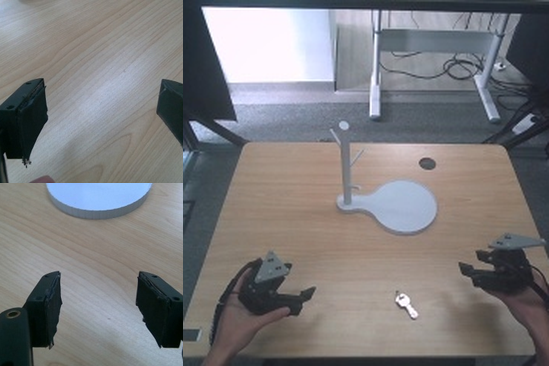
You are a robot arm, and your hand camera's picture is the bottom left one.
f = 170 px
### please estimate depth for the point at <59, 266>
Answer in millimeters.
201 mm

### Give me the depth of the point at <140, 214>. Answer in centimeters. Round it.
24 cm

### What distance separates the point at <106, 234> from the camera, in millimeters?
223 mm

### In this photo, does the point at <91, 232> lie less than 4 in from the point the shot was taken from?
no

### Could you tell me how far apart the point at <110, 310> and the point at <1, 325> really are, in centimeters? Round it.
13 cm

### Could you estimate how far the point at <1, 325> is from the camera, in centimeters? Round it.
6 cm

